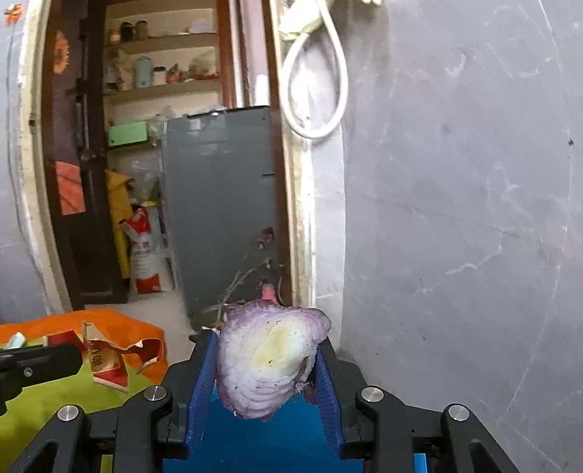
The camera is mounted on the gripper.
the depth at the point at 430,454? (Unit: centimeters) A rough figure will do.
6 centimetres

the depth at the point at 347,394? (Unit: centimeters) A rough figure will do.
8 centimetres

the depth at the point at 334,334? (Unit: centimeters) A rough figure will do.
92 centimetres

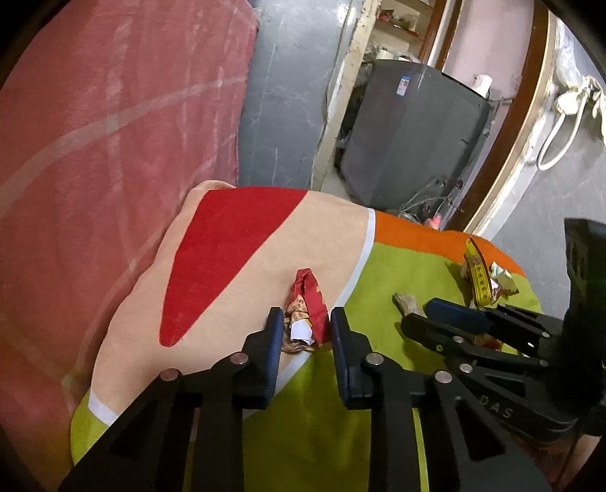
the depth at the point at 380,196? (Unit: centimeters) A rough figure will do.
107 centimetres

the depth at the point at 405,209? (Unit: centimeters) A rough figure will do.
105 centimetres

the depth at the point at 450,307? (Unit: centimeters) A rough figure will do.
15 centimetres

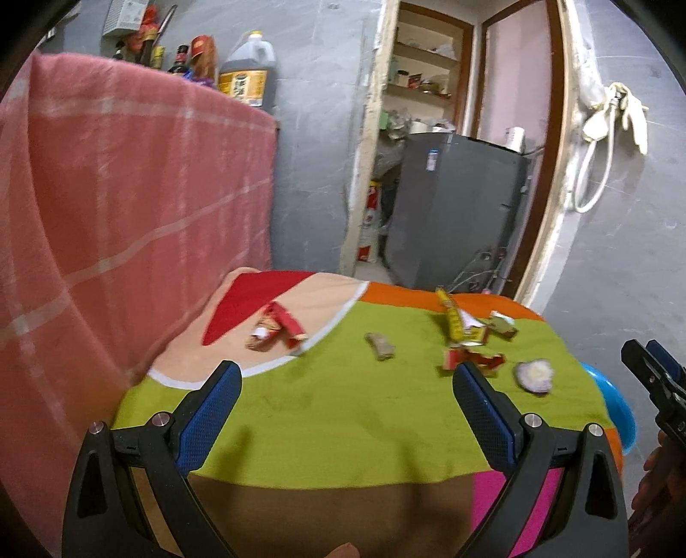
the depth at the point at 236,120? (Unit: centimeters) A rough figure will do.
28 centimetres

the depth at the point at 240,150? (Unit: centimeters) A rough figure will do.
32 centimetres

the depth at the point at 384,256? (Unit: centimeters) A rough figure will do.
161 centimetres

